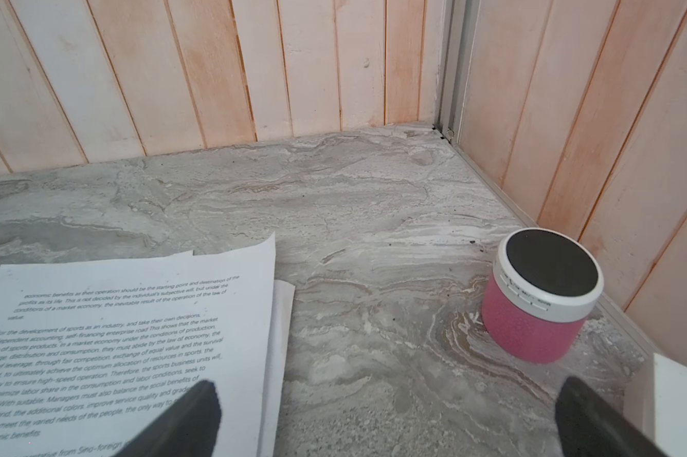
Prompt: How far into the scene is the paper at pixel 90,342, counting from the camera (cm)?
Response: 22.7 cm

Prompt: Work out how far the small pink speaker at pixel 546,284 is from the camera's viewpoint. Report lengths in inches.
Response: 7.8 in

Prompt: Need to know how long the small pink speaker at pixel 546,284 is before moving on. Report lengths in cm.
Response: 8.0 cm

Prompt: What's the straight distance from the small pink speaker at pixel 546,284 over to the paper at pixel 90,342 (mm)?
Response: 290 mm

